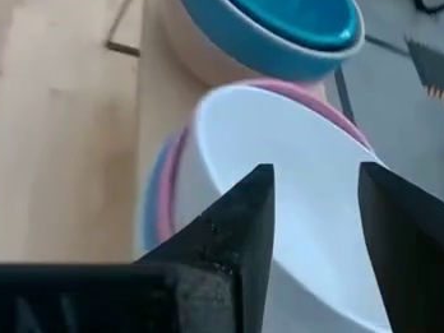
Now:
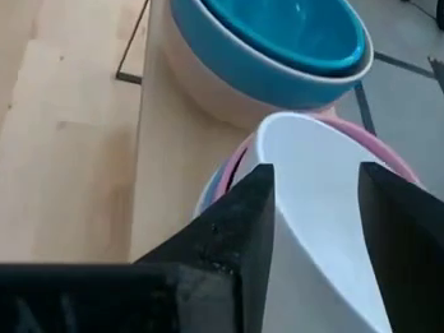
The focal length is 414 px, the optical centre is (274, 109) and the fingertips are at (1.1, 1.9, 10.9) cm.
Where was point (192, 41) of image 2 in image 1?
[193, 12]
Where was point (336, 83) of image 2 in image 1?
[331, 57]
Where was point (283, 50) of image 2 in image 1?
[281, 24]
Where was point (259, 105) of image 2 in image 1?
[256, 75]
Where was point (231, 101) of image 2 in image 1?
[229, 71]
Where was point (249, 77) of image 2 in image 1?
[248, 48]
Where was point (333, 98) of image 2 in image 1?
[327, 72]
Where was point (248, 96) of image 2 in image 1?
[246, 66]
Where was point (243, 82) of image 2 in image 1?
[242, 53]
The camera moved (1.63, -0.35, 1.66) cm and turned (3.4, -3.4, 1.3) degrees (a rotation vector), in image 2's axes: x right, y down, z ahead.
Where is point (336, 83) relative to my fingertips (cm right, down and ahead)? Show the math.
Same point in image 1: (331, 57)
Lens distortion: small
Corrected for the turn = (331, 57) rotated by (-3.4, 3.4, -1.3) degrees = (355, 80)
Shift in x = 355 − 336 = 19 px
Pixels from centre = 355 − 274 = 81 px
Depth = (focal length × move right − pixels from centre × move ahead) / shift = (414 × 1.63 − 81 × 1.66) / 19 = (674.82 − 134.46) / 19 = 540.36 / 19 = 28.4 cm
Right of the camera = (x − centre x) × depth / focal length = (336 − 274) × 28.4 / 414 = 4.3 cm
Down from the camera = (y − centre y) × depth / focal length = (83 − 109) × 28.4 / 414 = -1.8 cm
From the fingertips = (right, down, depth) − fingertips = (4.3, -1.8, 28.4) − (1.1, 1.9, 10.9) = (3.2, -3.7, 17.5) cm
Between the fingers? no
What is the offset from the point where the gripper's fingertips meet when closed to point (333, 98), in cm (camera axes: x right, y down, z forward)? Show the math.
Same point in image 1: (327, 72)
Lens distortion: small
Corrected for the turn = (327, 72) rotated by (-3.4, 3.4, -1.3) degrees = (351, 95)
Shift in x = 351 − 333 = 18 px
Pixels from centre = 351 − 274 = 77 px
Depth = (focal length × move right − pixels from centre × move ahead) / shift = (414 × 1.63 − 77 × 1.66) / 18 = (674.82 − 127.82) / 18 = 547 / 18 = 30.4 cm
Right of the camera = (x − centre x) × depth / focal length = (333 − 274) × 30.4 / 414 = 4.3 cm
Down from the camera = (y − centre y) × depth / focal length = (98 − 109) × 30.4 / 414 = -0.8 cm
From the fingertips = (right, down, depth) − fingertips = (4.3, -0.8, 30.4) − (1.1, 1.9, 10.9) = (3.2, -2.7, 19.5) cm
Between the fingers? no
